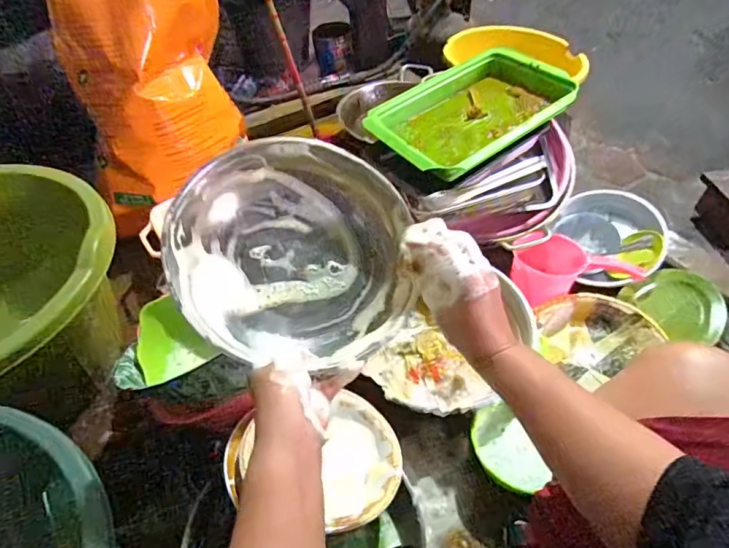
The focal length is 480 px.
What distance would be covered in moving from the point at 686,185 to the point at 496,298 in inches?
47.42

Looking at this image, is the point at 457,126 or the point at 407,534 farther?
the point at 457,126

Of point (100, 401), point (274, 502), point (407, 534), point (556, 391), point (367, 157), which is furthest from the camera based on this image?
point (367, 157)

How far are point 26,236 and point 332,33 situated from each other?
3.675ft

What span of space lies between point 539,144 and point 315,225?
0.76 meters

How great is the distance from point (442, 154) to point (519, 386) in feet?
2.25

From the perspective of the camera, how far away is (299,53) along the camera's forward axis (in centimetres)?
164.1

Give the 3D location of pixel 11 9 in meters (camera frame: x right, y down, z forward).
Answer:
(-0.800, -0.598, 1.079)

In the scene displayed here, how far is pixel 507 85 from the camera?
1.09 m

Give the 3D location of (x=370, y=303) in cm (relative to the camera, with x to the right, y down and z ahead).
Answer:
(0.6, 3.2, 52.4)

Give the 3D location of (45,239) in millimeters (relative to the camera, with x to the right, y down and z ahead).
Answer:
(-697, -76, 1040)

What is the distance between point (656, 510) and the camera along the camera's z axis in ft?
1.10

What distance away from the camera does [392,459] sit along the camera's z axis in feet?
2.25

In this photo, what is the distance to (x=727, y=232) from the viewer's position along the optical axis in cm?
114.9

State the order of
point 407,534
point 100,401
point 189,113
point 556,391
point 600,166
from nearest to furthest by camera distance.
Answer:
point 556,391, point 407,534, point 100,401, point 189,113, point 600,166

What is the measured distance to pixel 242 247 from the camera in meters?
0.52

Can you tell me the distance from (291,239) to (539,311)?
61.6 cm

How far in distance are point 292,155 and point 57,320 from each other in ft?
1.42

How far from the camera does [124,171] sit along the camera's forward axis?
1013 mm

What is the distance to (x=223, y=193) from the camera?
0.50 meters

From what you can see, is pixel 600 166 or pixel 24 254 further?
pixel 600 166

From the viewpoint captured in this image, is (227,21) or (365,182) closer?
(365,182)

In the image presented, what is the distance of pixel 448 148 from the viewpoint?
1019mm
